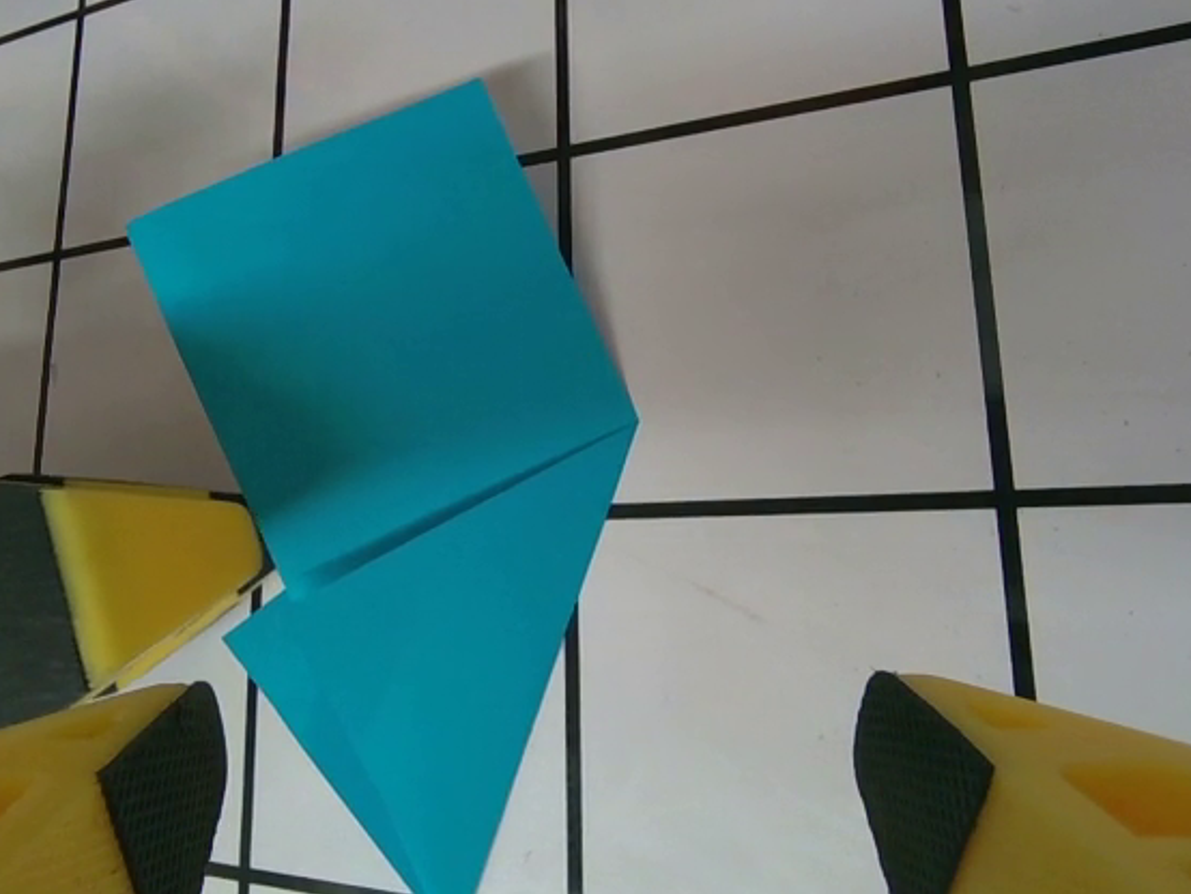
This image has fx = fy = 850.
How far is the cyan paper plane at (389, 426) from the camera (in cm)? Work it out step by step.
Real span ≈ 16.7 cm
Endpoints: (281, 160), (522, 751)
Apparent span = √((522 - 281)² + (751 - 160)²) = 638 px
Distance from the camera = focal length · real span / apparent span = 850 · 16.7 / 638 = 22.2 cm
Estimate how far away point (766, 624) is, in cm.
19.8
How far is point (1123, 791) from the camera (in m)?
0.07
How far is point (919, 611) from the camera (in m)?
0.19
